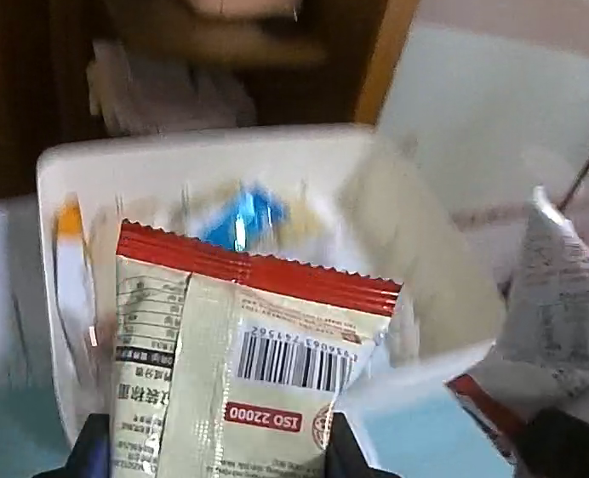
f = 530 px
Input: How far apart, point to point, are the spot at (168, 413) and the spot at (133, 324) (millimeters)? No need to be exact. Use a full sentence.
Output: The distance separating the spot at (168, 413) and the spot at (133, 324) is roughly 21 millimetres.
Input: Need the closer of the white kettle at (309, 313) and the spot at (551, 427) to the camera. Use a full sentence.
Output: There isn't a white kettle in this view.
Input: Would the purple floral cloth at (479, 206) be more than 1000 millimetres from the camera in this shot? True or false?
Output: There isn't a purple floral cloth in this view.
